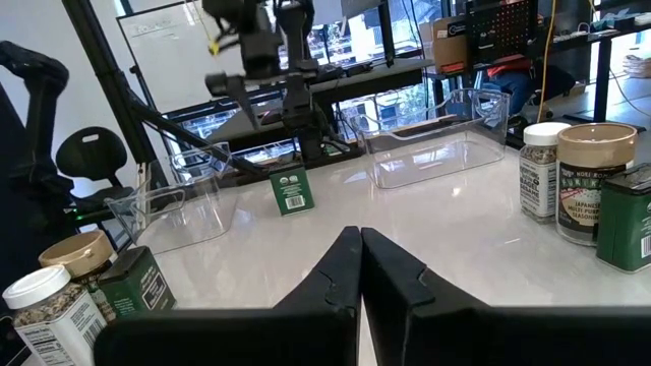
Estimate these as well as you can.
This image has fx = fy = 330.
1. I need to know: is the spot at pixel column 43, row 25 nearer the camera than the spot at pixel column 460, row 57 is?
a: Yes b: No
b
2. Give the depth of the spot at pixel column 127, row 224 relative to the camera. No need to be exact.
0.5 metres.
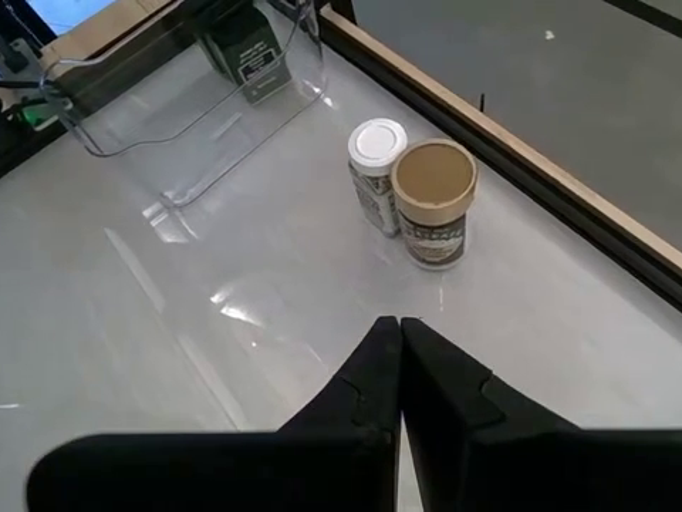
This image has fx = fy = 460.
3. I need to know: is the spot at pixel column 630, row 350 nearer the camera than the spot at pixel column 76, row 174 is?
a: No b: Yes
b
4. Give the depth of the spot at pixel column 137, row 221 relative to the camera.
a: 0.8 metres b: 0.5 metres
b
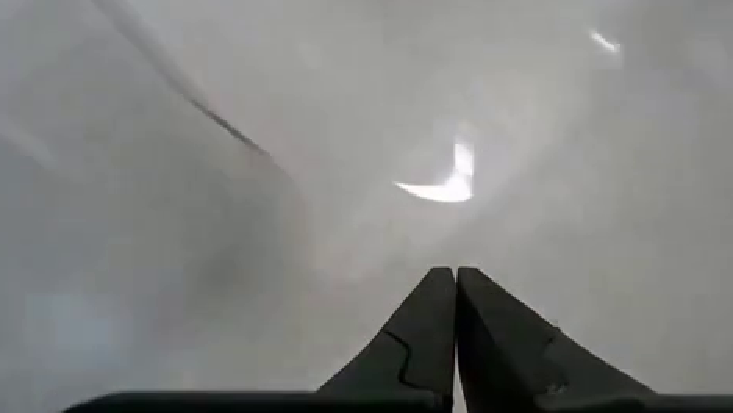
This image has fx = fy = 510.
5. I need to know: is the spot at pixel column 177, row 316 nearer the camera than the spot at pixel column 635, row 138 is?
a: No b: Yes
b
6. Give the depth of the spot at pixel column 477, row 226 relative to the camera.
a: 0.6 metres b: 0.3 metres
b
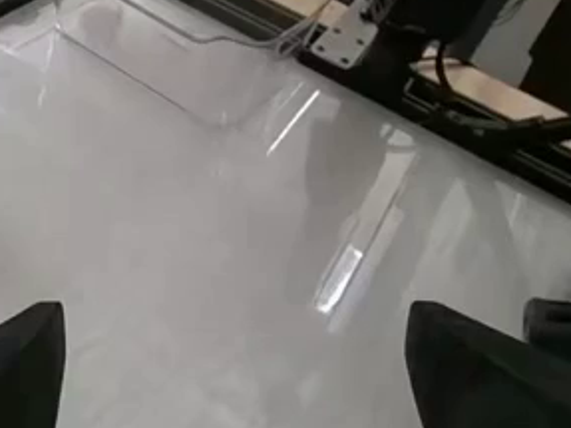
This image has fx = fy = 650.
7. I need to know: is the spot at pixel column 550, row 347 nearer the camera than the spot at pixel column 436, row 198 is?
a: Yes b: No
a
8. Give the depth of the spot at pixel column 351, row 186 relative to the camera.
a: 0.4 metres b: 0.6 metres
b
